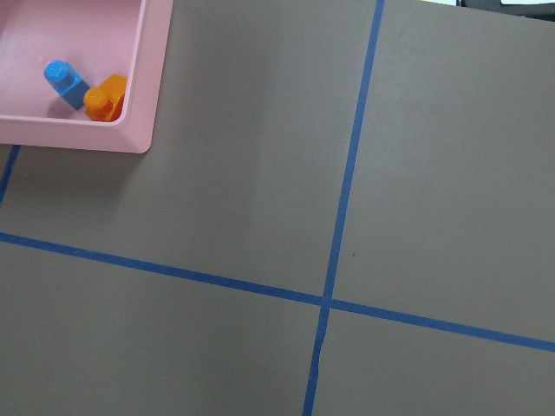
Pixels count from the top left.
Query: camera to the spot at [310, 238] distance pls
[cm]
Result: 45.1 cm.
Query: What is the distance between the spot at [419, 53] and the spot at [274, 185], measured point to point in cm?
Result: 25.0 cm.
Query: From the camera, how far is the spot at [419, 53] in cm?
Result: 50.3 cm.
